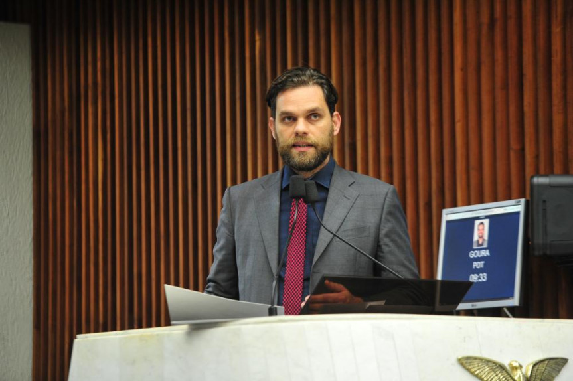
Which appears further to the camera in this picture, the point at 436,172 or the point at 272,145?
the point at 272,145

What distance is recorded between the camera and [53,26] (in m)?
11.0

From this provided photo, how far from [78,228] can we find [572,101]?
484 cm

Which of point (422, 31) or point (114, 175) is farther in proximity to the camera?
point (114, 175)

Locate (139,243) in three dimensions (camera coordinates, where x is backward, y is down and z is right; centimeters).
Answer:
(-1009, 34, -95)

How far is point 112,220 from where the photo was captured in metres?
10.4

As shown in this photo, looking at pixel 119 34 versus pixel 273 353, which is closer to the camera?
pixel 273 353

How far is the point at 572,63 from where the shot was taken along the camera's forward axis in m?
6.73

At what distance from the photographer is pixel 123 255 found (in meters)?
10.2

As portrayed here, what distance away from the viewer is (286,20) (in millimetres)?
8847

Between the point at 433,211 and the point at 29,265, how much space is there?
14.4ft

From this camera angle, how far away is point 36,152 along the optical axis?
36.6 feet

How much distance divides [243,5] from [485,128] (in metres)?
2.57

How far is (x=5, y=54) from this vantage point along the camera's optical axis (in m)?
11.0

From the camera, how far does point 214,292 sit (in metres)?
4.91

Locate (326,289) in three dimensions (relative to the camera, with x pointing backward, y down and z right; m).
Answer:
(-3.15, 0.20, 0.08)

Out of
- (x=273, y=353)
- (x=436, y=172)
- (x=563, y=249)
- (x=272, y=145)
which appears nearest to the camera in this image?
(x=273, y=353)

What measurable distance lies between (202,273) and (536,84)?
10.1ft

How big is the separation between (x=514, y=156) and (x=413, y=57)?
1.00 m

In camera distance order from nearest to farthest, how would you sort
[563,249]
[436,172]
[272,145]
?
[563,249]
[436,172]
[272,145]

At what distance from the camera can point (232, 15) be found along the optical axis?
9.39 meters

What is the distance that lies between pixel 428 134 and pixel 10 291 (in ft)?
14.1

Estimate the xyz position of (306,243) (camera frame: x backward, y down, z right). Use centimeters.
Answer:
(-466, 16, 6)
